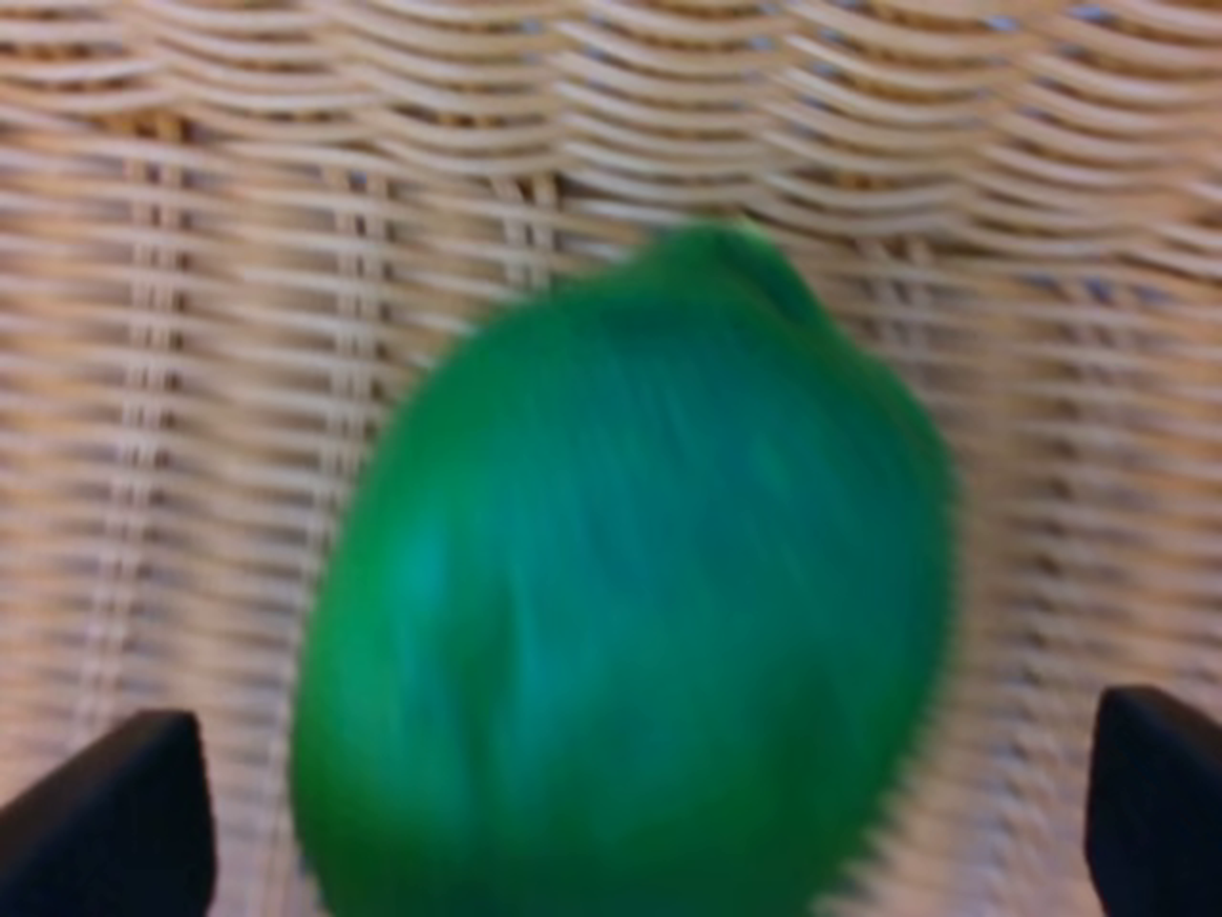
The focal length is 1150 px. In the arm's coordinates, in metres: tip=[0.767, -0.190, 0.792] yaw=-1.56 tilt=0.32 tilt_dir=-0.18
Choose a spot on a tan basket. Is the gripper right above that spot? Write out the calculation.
Tan basket: at (264, 199)
Spot straight below the gripper: (616, 649)
Error right in the picture ≈ -0.049 m
Error up in the picture ≈ 0.065 m
Picture right, in the arm's axes = (cos(yaw), sin(yaw)) = (cos(-1.56), sin(-1.56)) = (0.011, -1.000)
Picture up, in the arm's axes = (-sin(yaw), cos(yaw)) = (1.000, 0.011)
Move = error right · picture right + error up · picture up = -0.049 · (0.011, -1.000) + 0.065 · (1.000, 0.011) = (0.064, 0.050) m
New position = tip + move = (0.767, -0.190) + (0.064, 0.050) = (0.831, -0.140) m
Distance to move = √(0.064² + 0.050²) = 0.081 m
Lined up (within 0.02 m)? 0.081 ≥ 0.02, so no
